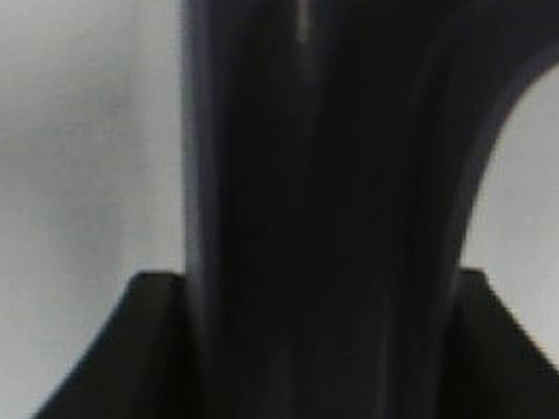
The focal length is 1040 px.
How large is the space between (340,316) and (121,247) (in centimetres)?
3.4

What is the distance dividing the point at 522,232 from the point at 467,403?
71 mm

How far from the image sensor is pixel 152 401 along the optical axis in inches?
3.62

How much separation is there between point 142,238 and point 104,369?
0.194 ft

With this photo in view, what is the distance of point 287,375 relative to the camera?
0.144 m

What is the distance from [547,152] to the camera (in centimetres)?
15.6

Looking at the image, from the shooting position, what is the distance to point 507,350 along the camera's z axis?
99mm

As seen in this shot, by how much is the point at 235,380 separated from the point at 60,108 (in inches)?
1.74

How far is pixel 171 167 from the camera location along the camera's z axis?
0.495 feet

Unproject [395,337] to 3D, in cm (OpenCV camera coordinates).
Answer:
(1.6, 1.7, 14.6)

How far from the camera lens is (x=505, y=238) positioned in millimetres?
161

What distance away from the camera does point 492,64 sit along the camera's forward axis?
0.145 meters

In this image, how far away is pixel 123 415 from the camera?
0.293 feet

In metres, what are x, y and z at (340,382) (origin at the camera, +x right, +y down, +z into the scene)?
(0.008, 0.023, 0.145)

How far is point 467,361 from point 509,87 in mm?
61

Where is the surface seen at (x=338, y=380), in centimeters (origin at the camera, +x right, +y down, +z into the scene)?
(0.8, 2.3, 14.5)

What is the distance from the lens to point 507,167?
0.156 metres
